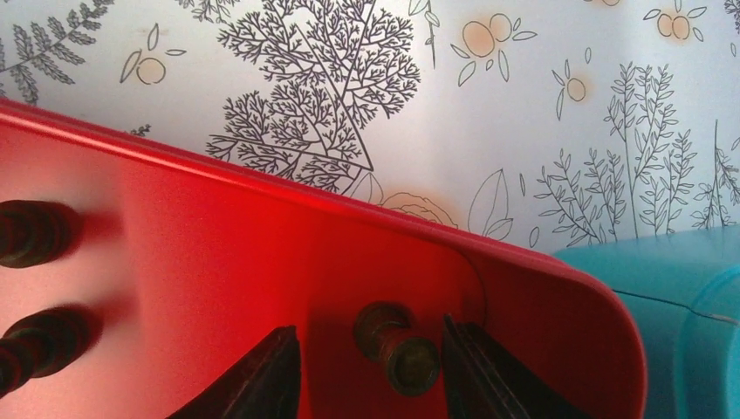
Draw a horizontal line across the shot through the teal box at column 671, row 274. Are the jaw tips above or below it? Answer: The jaw tips appear below the teal box at column 671, row 274 in the shot.
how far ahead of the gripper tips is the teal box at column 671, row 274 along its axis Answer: About 6 mm.
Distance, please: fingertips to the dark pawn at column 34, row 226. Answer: The dark pawn at column 34, row 226 is 86 mm away.
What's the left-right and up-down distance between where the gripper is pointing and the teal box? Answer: About 72 mm right and 19 mm up.
